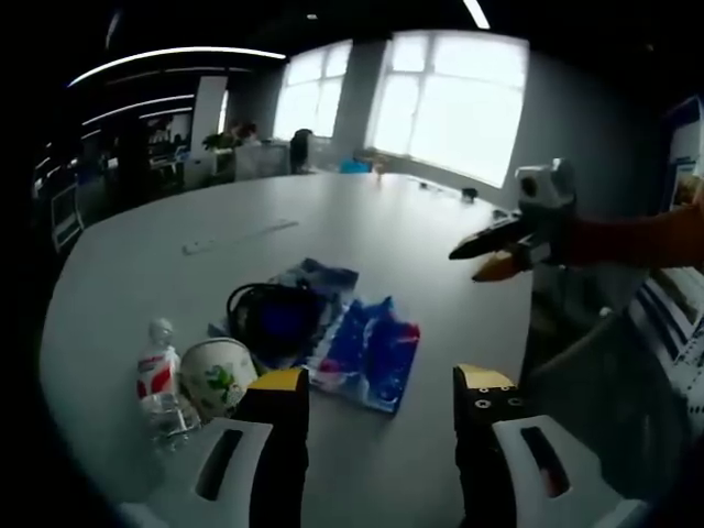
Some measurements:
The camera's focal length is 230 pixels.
### Determine whether the white table at (363,221) is positioned at a distance of less than 10 in from the camera. (yes/no)
no

### Camera-to-blue packet at (369,350) range in inches? Round it. Answer in a sentence.
Relative to the camera, the blue packet at (369,350) sits at a depth of 9 in.

### Could you figure out which of the point at (249,118) and the point at (450,262) is farther away? Answer in a sentence.
When the point at (249,118) and the point at (450,262) are compared by camera distance, the farther is the point at (249,118).

### Camera distance of the point at (283,327) in inches? Round it. Answer in a sentence.
The estimated depth of the point at (283,327) from the camera is 10 in.

### need distance the blue packet at (369,350) to the white table at (363,221)
Report lengths in inches. Round it. Answer in a sentence.
Between the blue packet at (369,350) and the white table at (363,221), the distance is 19 in.

### Could you check which is nearer to the camera, the point at (234,160) or the point at (462,351)? Answer in a sentence.
The nearer to the camera, of the point at (234,160) and the point at (462,351), is the point at (462,351).

### dist the point at (256,388) to the point at (249,118) in inches? Round it. Answer in a sentence.
The actual distance between the point at (256,388) and the point at (249,118) is close to 227 in.

